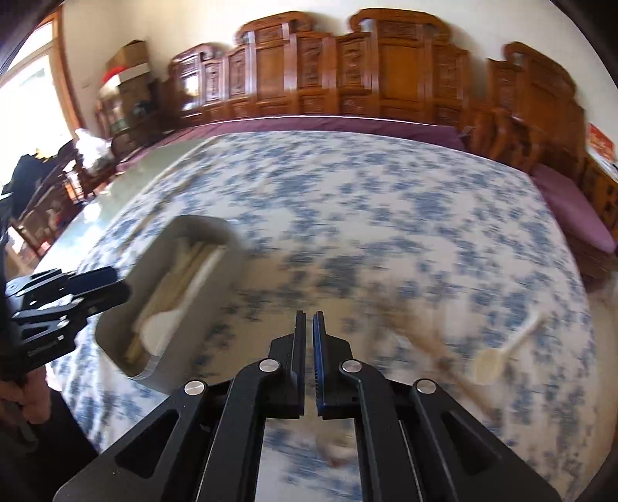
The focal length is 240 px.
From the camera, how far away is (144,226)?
0.39 meters

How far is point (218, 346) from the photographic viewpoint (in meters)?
0.22

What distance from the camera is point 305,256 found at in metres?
0.29

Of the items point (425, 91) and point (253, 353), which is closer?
point (253, 353)

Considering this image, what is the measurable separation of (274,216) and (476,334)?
30.9 cm

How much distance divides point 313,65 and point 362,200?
3.636ft

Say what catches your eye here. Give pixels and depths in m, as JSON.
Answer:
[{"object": "tray", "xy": [192, 340], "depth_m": 0.207}, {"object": "small pale spoon", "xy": [502, 355], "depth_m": 0.171}]

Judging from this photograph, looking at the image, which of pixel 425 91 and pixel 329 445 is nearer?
pixel 329 445

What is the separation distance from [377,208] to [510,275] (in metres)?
0.22

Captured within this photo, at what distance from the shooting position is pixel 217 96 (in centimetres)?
122.1

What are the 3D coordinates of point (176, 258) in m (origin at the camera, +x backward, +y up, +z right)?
(-0.302, 0.004, -0.186)

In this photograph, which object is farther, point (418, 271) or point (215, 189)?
point (215, 189)

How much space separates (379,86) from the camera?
2.953ft

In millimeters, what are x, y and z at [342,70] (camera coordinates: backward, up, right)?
(-914, 964, 179)

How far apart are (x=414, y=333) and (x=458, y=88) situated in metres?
1.21

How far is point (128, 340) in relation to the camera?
22.6cm

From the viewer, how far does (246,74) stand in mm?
1079

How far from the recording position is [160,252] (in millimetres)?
278
